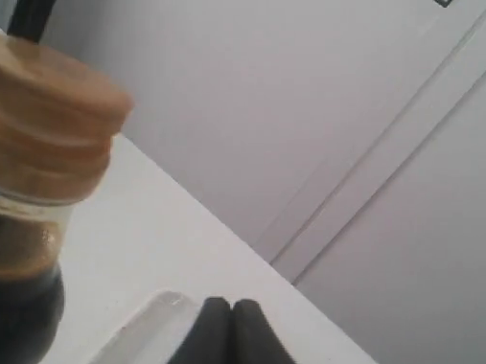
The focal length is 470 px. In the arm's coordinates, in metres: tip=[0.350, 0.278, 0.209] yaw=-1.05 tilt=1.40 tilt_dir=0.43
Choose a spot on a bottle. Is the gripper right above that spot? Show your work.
Bottle: at (32, 119)
Where the gripper would land: below the image
Gap right in the image ≈ -0.064 m
Gap up in the image ≈ 0.017 m
Image right, in the arm's axes = (cos(yaw), sin(yaw)) = (cos(-1.05), sin(-1.05)) = (0.498, -0.867)
Image up, in the arm's axes = (-sin(yaw), cos(yaw)) = (0.867, 0.498)
Move = gap right * image right + gap up * image up = -0.064 * (0.498, -0.867) + 0.017 * (0.867, 0.498) = (-0.017, 0.064) m
Target = tip + move = (0.350, 0.278) + (-0.017, 0.064) = (0.333, 0.342) m
Distance to move = sqrt((-0.017)^2 + 0.064^2) = 0.066 m
Lined up (within 0.02 m)? 0.066 >= 0.02, so no
